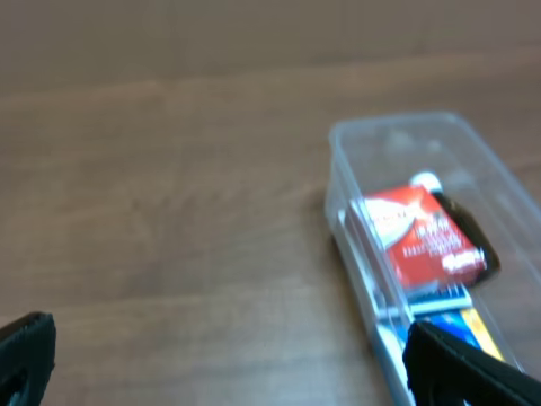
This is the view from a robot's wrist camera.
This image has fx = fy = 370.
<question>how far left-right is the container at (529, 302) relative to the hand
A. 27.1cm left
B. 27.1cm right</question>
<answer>B.</answer>
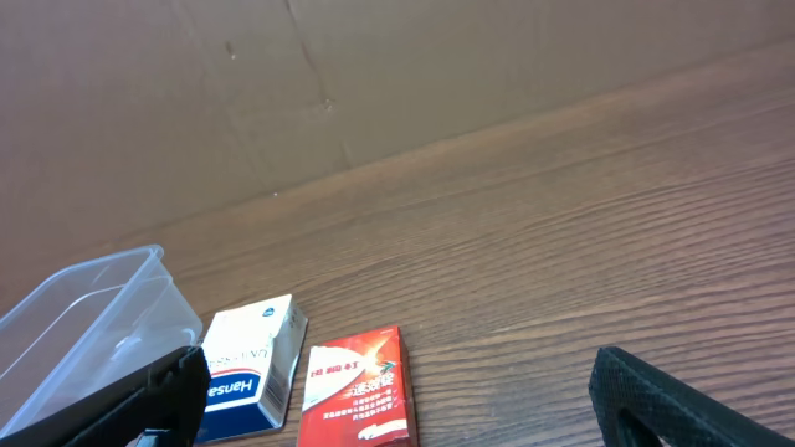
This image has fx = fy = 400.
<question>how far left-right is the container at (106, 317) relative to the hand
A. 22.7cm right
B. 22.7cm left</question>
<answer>B.</answer>
